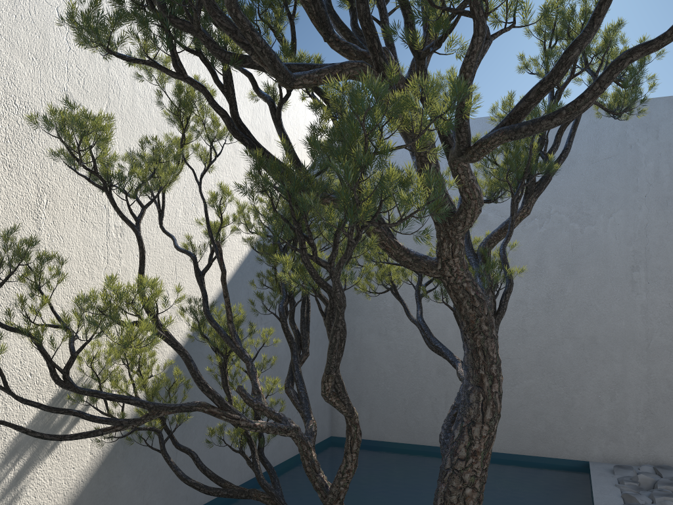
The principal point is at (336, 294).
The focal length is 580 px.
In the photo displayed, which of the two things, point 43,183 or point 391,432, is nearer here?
point 43,183

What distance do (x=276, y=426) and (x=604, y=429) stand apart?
3303 mm

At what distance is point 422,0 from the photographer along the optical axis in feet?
5.07

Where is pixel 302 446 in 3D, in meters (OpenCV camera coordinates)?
(-0.12, 0.55, 2.11)

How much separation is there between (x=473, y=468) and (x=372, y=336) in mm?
3299

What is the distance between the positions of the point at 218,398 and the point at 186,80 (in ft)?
3.26

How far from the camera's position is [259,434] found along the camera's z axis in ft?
8.61

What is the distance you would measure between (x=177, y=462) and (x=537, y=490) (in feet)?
7.78

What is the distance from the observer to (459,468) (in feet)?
6.09

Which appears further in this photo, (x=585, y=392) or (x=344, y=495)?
(x=585, y=392)

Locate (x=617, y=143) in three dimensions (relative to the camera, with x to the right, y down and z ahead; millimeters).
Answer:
(2144, -1157, 4437)

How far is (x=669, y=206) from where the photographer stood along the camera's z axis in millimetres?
4299

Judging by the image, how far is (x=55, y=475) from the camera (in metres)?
2.45

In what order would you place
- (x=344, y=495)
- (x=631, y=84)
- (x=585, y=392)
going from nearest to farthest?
(x=344, y=495)
(x=631, y=84)
(x=585, y=392)

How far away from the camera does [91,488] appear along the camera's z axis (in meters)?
2.64

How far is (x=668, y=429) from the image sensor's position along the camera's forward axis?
4.27m

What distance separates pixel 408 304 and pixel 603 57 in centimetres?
303

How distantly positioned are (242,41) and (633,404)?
413 centimetres

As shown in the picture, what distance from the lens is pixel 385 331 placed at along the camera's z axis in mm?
5097

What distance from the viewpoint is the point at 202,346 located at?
3.43m

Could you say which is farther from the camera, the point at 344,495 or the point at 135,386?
the point at 135,386

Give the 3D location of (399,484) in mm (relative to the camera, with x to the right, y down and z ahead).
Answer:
(438, 1309, 4015)

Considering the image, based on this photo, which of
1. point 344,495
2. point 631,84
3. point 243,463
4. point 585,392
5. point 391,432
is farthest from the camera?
point 391,432
